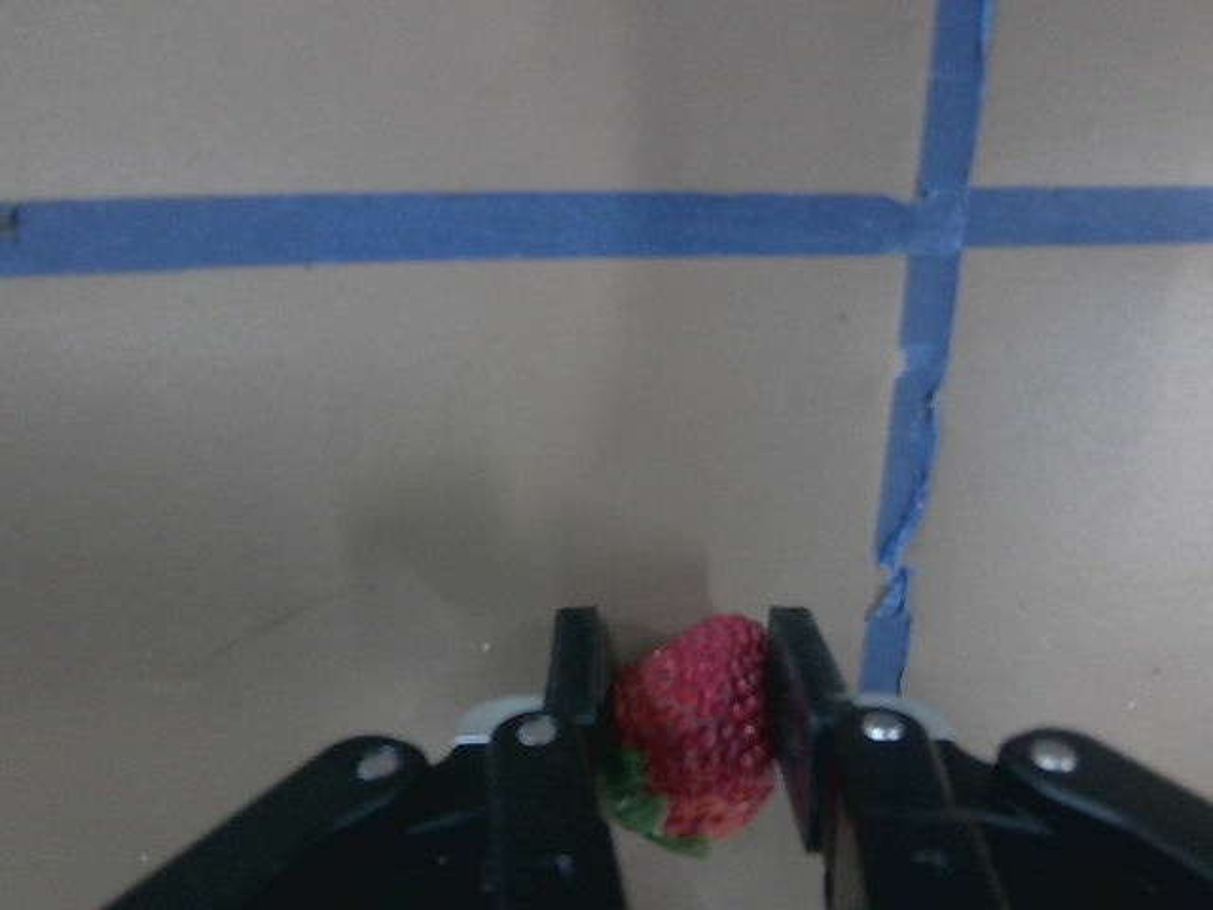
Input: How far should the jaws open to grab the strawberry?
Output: 2.3 centimetres
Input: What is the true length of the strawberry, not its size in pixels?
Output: 3.4 centimetres
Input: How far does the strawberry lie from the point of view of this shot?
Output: 13.5 centimetres
